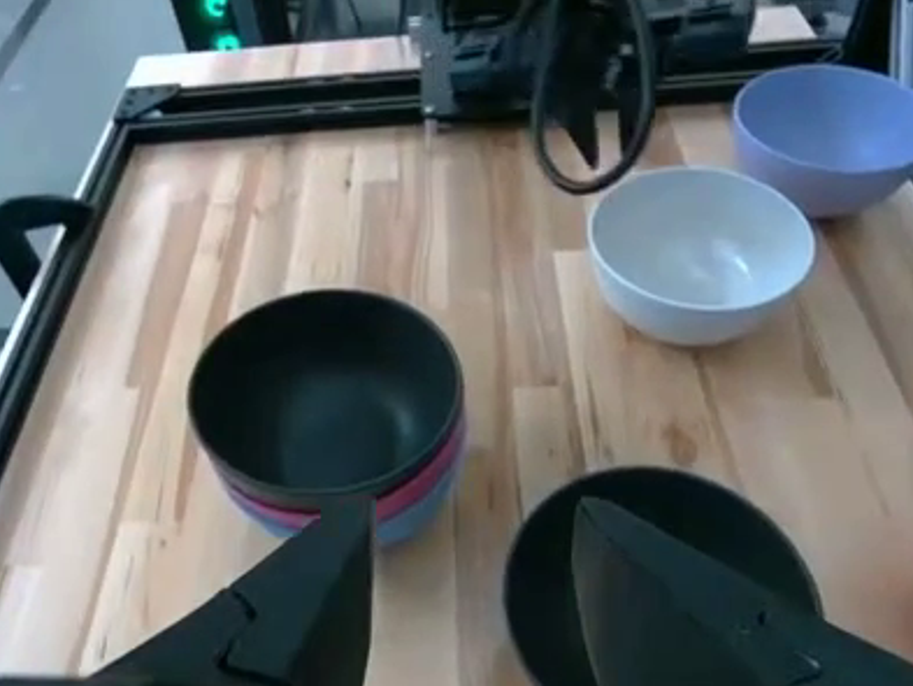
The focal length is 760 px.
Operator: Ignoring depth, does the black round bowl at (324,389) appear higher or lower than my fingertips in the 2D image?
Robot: higher
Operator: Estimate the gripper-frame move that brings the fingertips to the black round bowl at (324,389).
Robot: left 2.9 in / down 4.0 in / forward 14.5 in
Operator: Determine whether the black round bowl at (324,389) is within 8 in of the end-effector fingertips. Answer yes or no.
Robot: no
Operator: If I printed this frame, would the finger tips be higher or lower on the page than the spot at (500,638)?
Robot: higher
